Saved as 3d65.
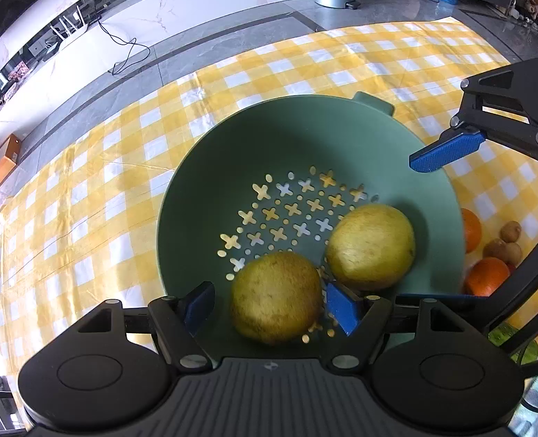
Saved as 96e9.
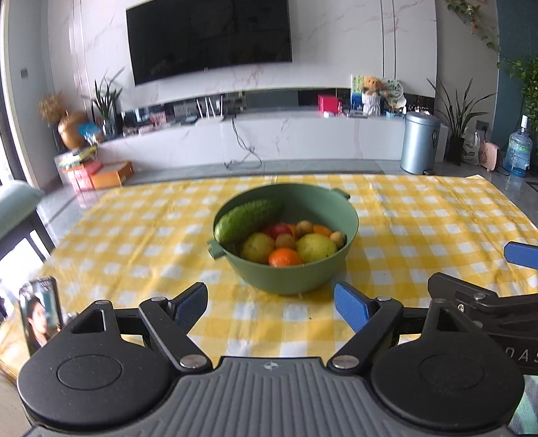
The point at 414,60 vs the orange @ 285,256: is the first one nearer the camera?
no
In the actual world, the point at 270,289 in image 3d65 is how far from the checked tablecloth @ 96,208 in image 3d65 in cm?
Looks like 24.4 cm.
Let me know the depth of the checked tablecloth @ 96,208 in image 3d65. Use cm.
Roughly 26.2 cm.
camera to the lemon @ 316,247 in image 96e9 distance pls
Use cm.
It's about 32.4 cm away.
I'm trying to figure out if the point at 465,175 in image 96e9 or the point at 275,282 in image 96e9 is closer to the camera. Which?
The point at 275,282 in image 96e9 is in front.
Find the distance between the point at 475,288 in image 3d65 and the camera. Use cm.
Maybe 16.5 cm.
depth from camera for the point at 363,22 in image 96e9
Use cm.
Its depth is about 140.2 cm.
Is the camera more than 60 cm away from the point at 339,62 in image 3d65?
no
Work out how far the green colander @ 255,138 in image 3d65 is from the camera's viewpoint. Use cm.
Looks like 20.0 cm.
